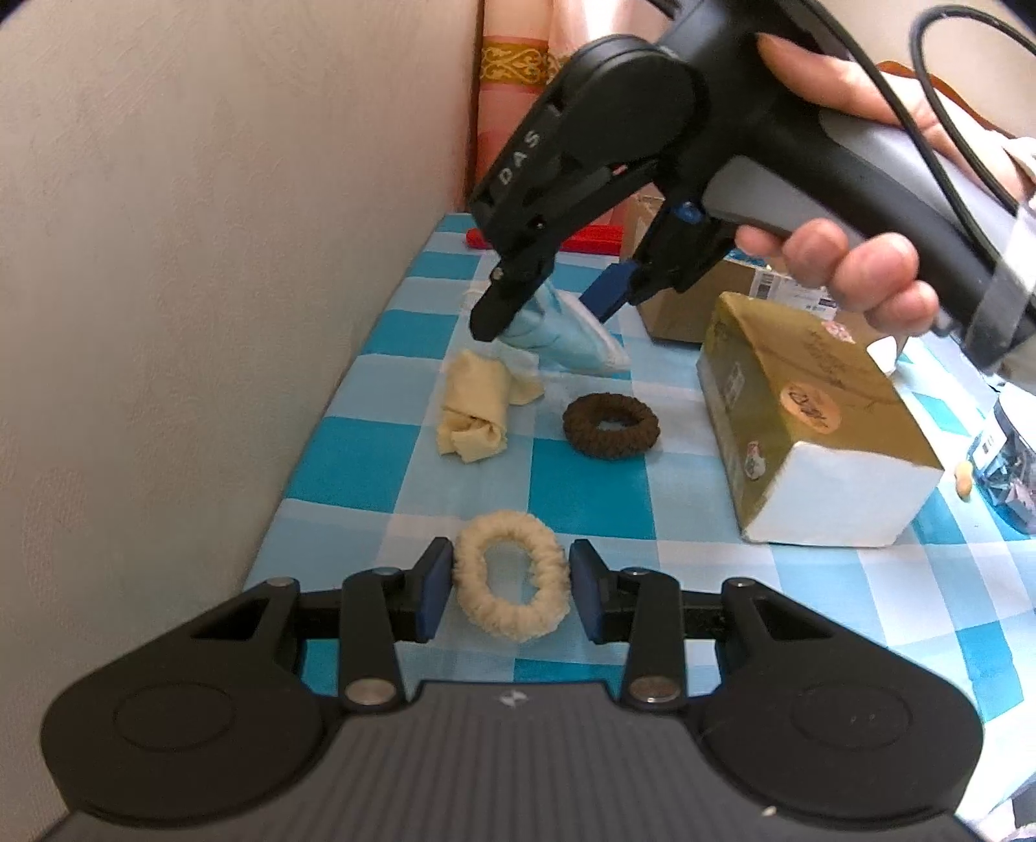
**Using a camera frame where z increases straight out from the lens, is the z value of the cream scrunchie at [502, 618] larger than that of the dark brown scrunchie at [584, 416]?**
no

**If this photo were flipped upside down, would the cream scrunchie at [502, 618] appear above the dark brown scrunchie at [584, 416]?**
yes

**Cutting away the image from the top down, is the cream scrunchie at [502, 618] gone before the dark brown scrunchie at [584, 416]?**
no

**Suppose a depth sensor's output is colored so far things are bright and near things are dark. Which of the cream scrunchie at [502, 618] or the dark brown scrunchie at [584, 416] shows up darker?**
the cream scrunchie

